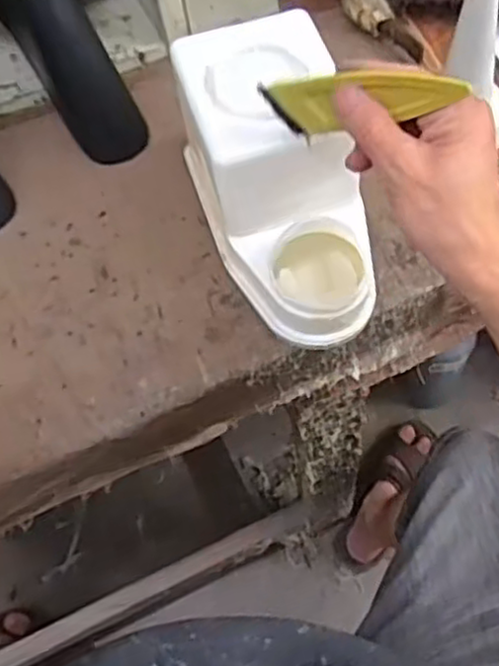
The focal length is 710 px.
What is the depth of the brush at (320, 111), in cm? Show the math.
Edges: (274, 111), (467, 84)
Actual span across the view ~ 10.5 cm
Span in pixels = sqrt((467 - 274)**2 + (111 - 84)**2) = 195 px
Distance from the camera = focal length * actual span / span in pixels = 710 * 10.5 / 195 = 38.2 cm
